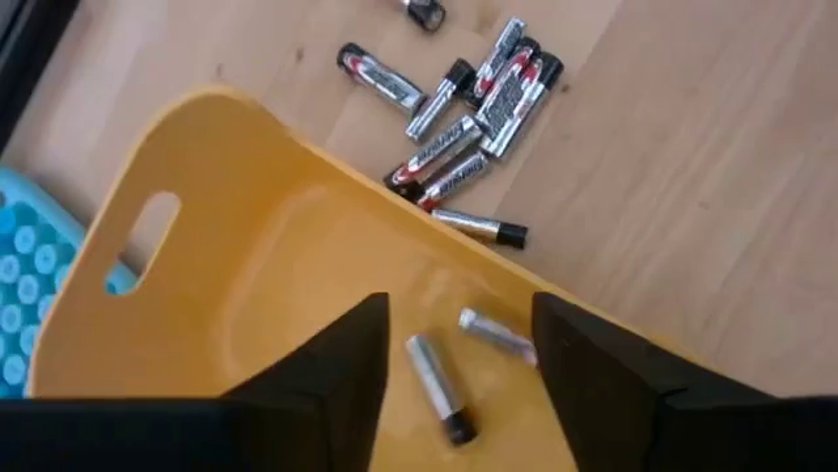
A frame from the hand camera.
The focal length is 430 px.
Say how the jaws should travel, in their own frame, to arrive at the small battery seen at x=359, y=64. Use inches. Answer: left by 1.7 inches / up by 2.6 inches / forward by 5.2 inches
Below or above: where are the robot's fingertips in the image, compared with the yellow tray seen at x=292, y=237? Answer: below
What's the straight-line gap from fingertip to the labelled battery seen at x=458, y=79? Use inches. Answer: approx. 5.1 inches
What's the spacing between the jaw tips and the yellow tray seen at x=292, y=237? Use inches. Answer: approx. 5.4 inches
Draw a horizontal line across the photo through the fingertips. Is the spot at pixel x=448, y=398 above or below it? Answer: below
